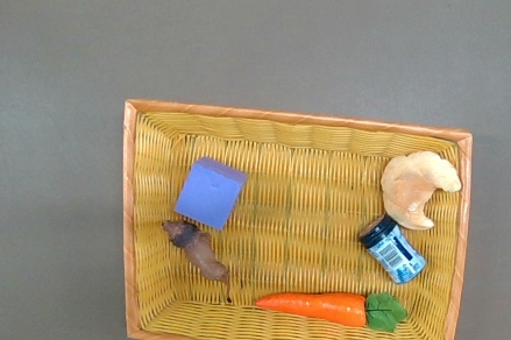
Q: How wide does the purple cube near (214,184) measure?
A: approx. 61 mm
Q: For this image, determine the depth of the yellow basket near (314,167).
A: approx. 567 mm
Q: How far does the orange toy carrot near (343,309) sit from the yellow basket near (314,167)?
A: approx. 181 mm
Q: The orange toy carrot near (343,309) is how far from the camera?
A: approx. 563 mm
